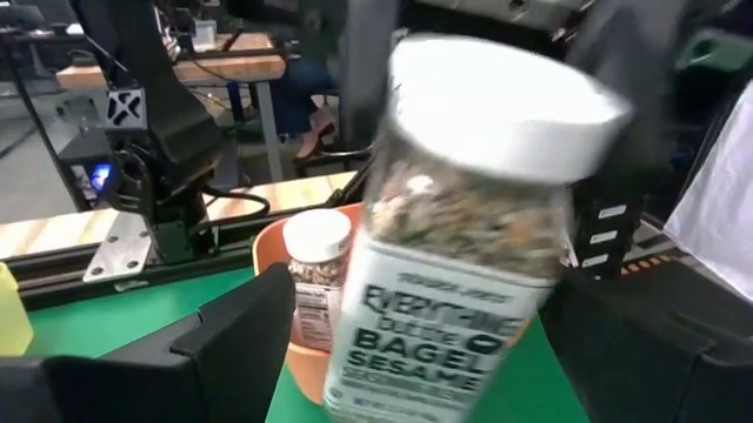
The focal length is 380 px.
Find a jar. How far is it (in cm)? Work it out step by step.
Pixel: (472, 235)
Endpoints: (363, 220), (563, 262)
Size in pixels = √((563 - 363)² + (262 - 220)²) = 204 px
Real size ≈ 4.4 cm
Distance = focal length · real size / size in pixels = 380 · 4.4 / 204 = 8.2 cm
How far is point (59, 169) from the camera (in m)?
1.583
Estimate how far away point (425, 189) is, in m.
0.079
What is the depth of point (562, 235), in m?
0.080
